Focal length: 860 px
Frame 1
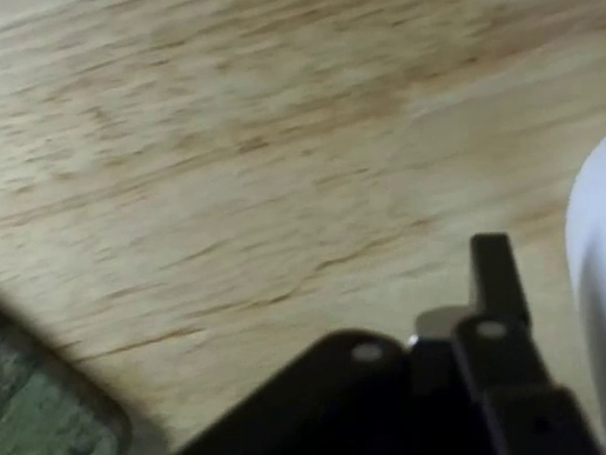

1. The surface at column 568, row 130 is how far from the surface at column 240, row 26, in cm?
8.7
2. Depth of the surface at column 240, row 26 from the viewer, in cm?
21.7
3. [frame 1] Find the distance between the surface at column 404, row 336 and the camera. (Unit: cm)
23.9
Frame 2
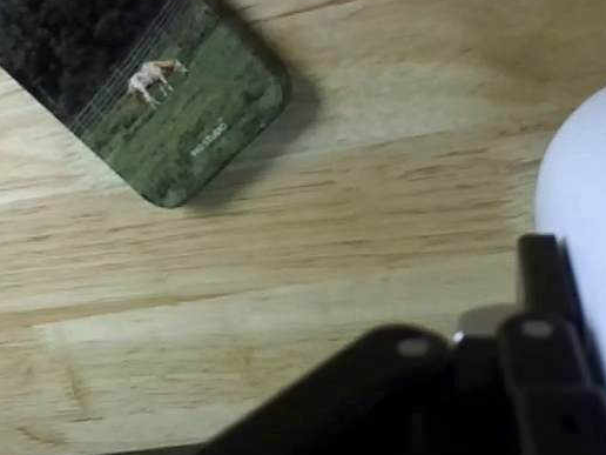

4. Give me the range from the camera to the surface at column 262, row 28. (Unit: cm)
29.6
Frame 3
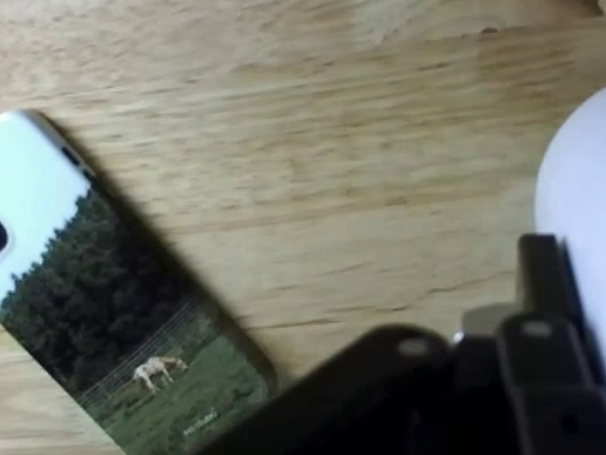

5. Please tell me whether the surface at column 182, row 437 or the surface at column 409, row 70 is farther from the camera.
surface at column 182, row 437
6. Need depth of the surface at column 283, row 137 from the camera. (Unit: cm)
31.3
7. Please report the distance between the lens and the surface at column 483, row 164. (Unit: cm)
29.8
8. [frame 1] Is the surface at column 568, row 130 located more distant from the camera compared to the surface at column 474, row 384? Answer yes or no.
Yes.
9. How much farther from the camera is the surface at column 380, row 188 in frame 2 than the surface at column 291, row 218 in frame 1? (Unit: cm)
8.1
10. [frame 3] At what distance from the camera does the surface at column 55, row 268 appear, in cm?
34.6
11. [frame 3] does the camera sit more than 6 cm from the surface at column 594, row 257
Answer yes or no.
Yes.
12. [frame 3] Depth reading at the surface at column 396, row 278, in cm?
32.3
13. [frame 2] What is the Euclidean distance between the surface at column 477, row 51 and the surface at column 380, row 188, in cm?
6.3
